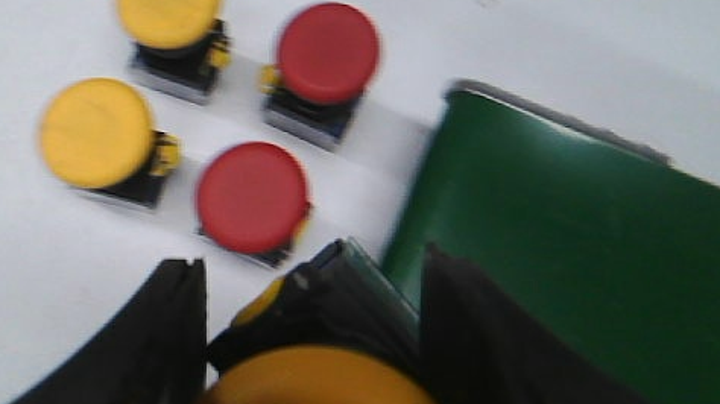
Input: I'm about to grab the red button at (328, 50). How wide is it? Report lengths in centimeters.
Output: about 3.6 cm
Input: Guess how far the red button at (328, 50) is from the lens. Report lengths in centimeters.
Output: about 26.0 cm
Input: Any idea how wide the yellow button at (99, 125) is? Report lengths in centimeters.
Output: about 3.6 cm
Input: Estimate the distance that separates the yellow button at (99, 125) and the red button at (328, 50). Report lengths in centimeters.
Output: about 8.2 cm
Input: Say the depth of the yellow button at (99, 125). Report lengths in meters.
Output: about 0.248 m
